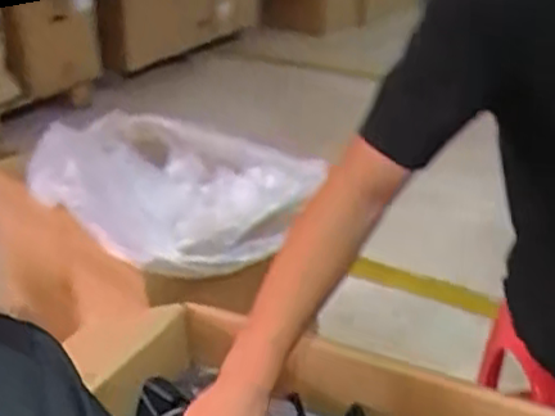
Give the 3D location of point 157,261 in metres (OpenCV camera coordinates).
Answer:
(-0.147, 0.065, 0.959)

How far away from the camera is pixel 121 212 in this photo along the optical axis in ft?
3.380

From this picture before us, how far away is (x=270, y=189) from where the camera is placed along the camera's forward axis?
1102 millimetres

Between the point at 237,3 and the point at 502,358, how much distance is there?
1.427 m

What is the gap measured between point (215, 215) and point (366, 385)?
0.345m

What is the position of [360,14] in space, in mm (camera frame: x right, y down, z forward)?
(247, -577, 2318)

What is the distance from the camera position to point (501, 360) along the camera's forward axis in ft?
3.701

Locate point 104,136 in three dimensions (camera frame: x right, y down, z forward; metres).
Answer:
(-0.264, -0.109, 1.205)

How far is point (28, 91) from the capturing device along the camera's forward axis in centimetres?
207.1

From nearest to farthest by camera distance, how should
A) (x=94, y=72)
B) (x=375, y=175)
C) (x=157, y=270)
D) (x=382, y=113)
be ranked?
(x=375, y=175) → (x=157, y=270) → (x=382, y=113) → (x=94, y=72)

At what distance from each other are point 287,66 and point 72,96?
1.848ft

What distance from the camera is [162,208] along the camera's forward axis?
1.103 meters

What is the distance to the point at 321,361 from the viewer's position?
828 mm

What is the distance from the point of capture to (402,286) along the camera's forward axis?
5.888ft

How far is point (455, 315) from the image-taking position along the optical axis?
1.704 meters

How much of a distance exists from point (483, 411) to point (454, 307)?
929mm

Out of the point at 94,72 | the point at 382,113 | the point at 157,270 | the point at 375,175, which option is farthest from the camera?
the point at 94,72

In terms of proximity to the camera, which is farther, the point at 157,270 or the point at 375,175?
the point at 157,270

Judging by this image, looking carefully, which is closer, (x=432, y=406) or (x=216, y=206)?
(x=432, y=406)

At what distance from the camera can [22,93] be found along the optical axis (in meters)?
2.073

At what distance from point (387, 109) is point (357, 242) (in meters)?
0.244

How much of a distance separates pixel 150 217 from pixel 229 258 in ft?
0.451

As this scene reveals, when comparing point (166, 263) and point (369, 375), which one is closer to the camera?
point (369, 375)
